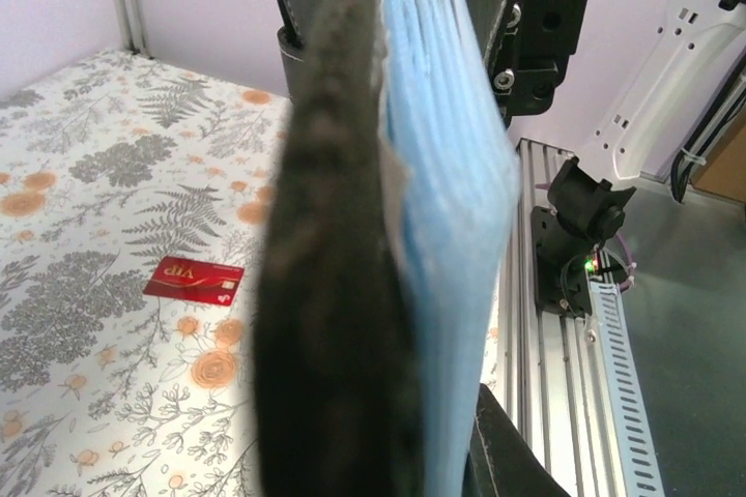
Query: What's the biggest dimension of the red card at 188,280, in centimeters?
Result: 8.4
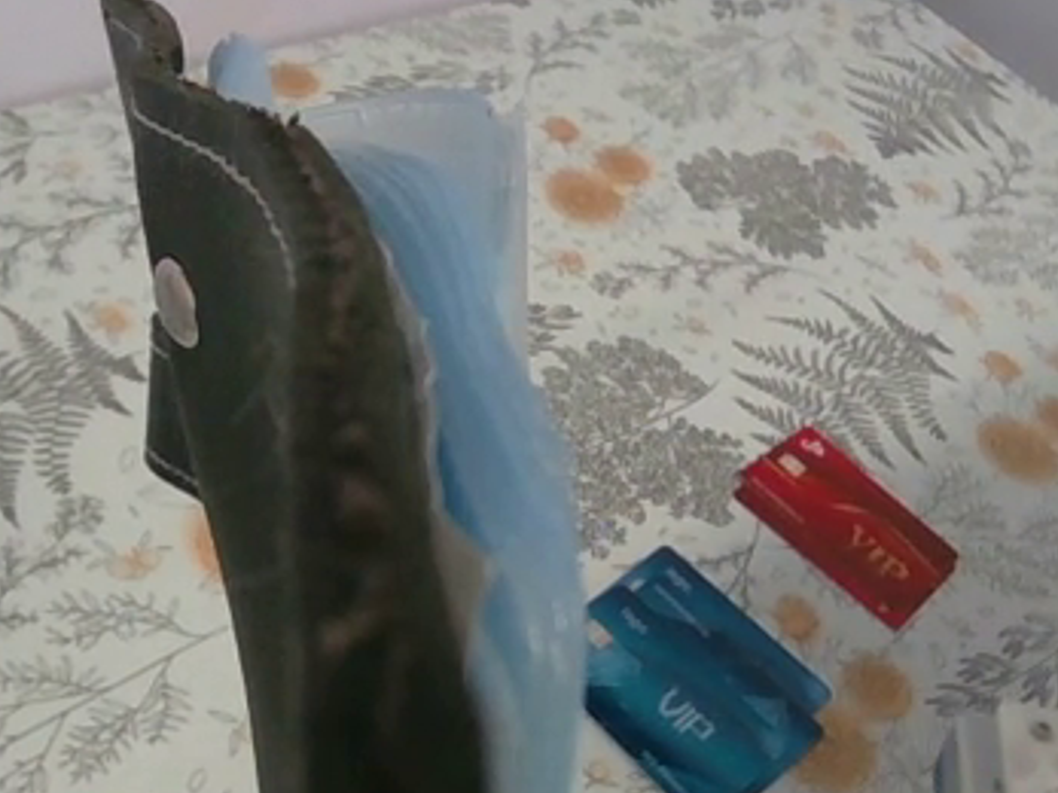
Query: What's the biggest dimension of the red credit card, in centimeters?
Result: 8.7
